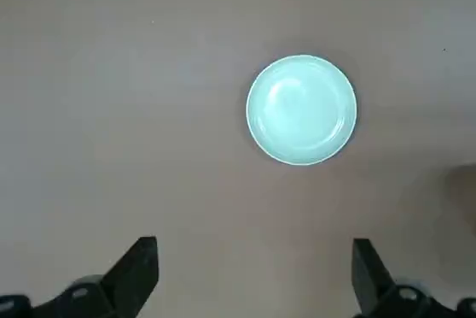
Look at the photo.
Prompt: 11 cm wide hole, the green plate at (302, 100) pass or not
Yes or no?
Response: no

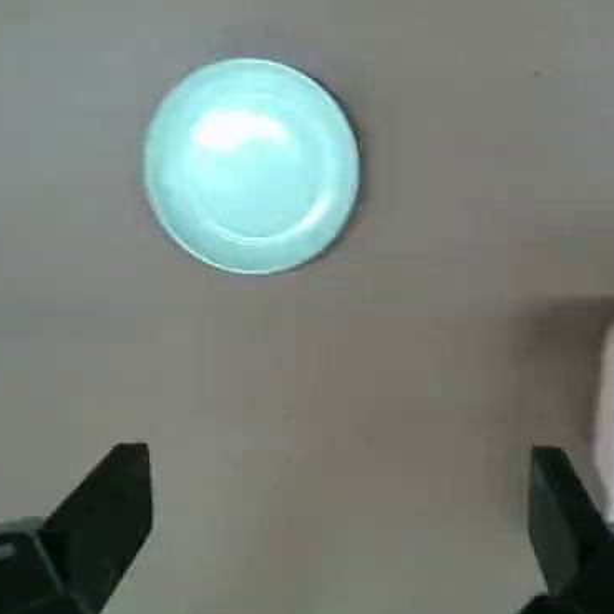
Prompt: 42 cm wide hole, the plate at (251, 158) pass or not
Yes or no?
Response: yes

